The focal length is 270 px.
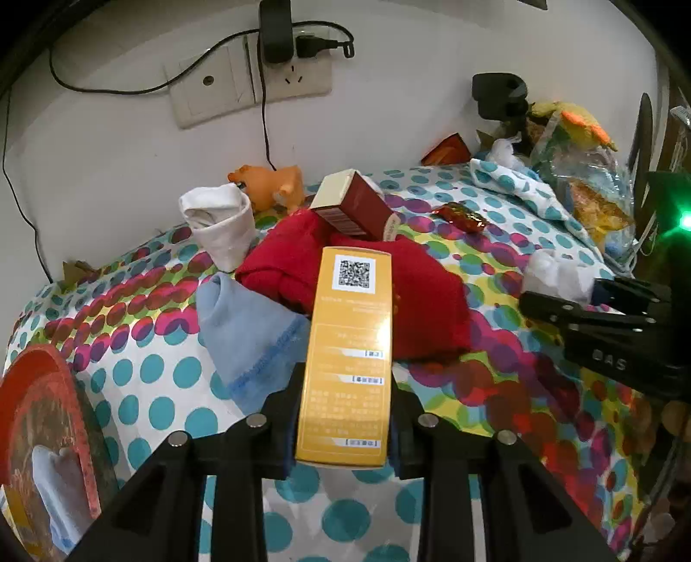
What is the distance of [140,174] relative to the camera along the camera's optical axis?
0.21 meters

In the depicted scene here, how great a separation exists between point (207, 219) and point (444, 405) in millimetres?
210

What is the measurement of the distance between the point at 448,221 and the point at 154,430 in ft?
1.01

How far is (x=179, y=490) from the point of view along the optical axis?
43 mm

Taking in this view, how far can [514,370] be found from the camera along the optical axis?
14.2 cm

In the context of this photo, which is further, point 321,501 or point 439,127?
point 439,127

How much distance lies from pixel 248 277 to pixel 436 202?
0.22m

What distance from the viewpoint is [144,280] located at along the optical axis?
22.0 cm

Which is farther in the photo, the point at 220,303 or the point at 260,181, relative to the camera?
the point at 260,181

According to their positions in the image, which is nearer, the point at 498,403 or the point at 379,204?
the point at 498,403

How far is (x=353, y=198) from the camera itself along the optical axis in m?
0.15

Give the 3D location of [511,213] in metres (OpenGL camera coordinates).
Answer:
(0.203, 0.101, -0.259)

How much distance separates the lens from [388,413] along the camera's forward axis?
8.3 cm

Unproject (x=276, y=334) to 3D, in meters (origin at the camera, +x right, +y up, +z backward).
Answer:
(-0.034, -0.019, -0.134)

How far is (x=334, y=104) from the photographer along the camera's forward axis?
0.24 m

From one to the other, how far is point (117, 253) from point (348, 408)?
356mm

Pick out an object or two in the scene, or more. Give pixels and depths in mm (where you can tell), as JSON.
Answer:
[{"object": "red sock", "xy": [410, 285], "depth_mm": 134}, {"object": "dark red box", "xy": [359, 208], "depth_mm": 159}, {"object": "round red tin", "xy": [43, 411]}, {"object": "orange toy animal", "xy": [272, 184], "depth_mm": 237}, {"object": "light blue sock", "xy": [251, 329], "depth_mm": 130}, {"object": "tall yellow box", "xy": [352, 329], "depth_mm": 95}]

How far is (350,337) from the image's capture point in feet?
0.31
